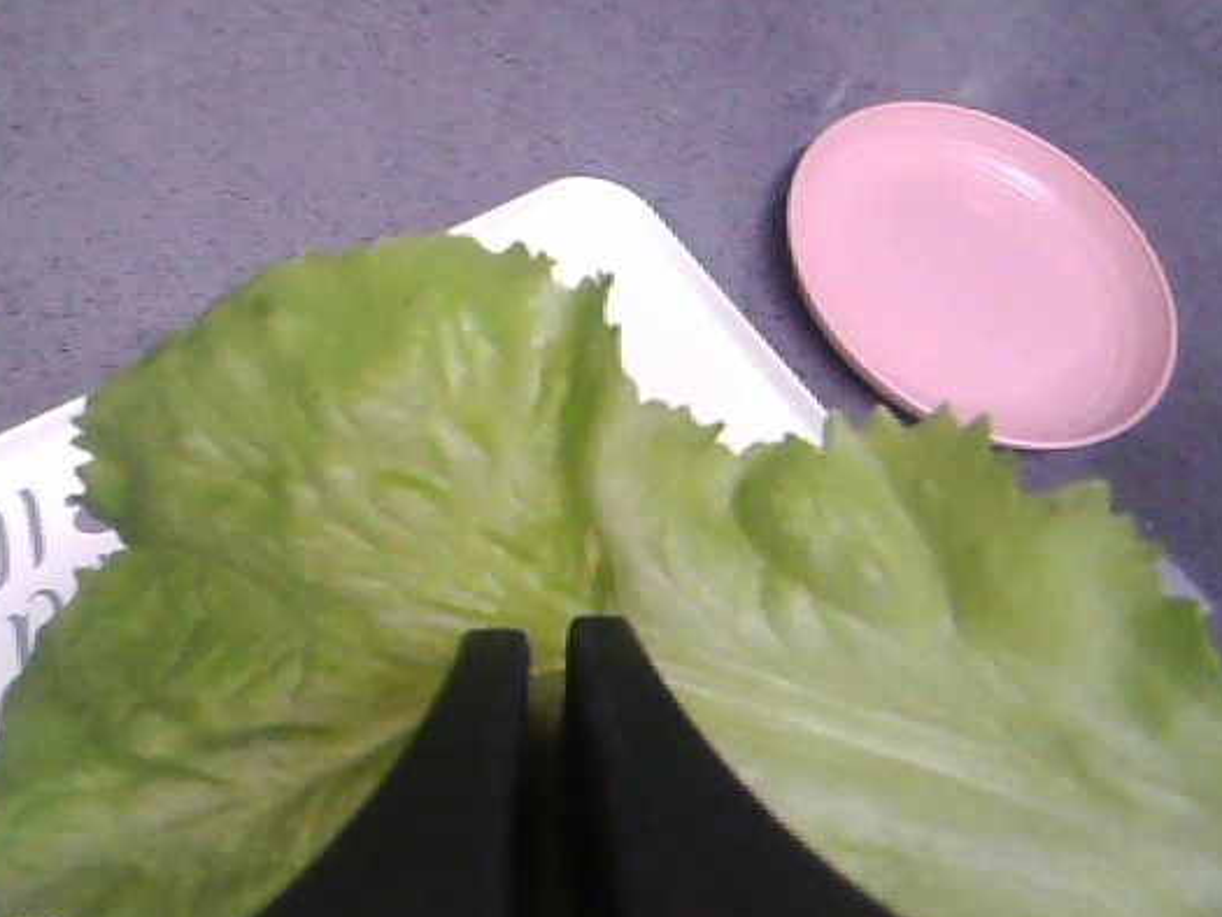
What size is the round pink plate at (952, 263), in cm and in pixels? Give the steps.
True size: about 19.5 cm
Edge pixels: (792, 183), (1169, 371)
Apparent size = sqrt((1169 - 792)^2 + (371 - 183)^2) = 421 px
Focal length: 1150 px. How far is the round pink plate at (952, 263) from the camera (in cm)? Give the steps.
Distance from the camera = focal length * true size / apparent size = 1150 * 19.5 / 421 = 53.3 cm
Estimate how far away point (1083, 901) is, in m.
0.119
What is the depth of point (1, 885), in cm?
13.3
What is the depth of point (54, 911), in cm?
13.2
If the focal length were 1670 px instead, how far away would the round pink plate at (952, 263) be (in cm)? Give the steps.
Distance from the camera = focal length * true size / apparent size = 1670 * 19.5 / 421 = 77.4 cm
